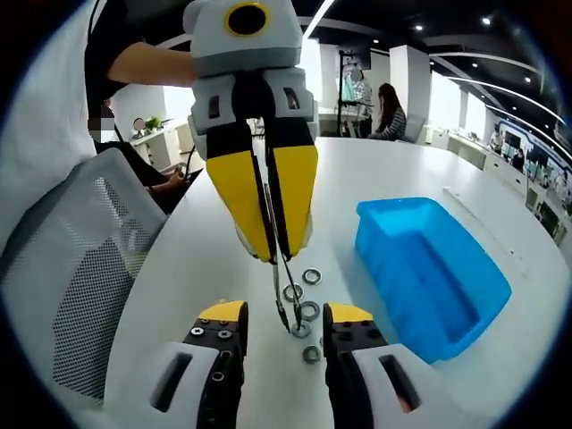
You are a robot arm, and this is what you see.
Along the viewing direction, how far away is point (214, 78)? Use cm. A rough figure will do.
Somewhere near 10 cm.

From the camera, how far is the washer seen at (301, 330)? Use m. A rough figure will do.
That's 0.13 m.

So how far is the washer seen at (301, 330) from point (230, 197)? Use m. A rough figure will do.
roughly 0.12 m

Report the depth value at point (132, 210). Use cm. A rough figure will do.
I'd estimate 21 cm.

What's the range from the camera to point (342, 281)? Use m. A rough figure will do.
That's 0.17 m.

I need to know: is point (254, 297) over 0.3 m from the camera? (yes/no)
no

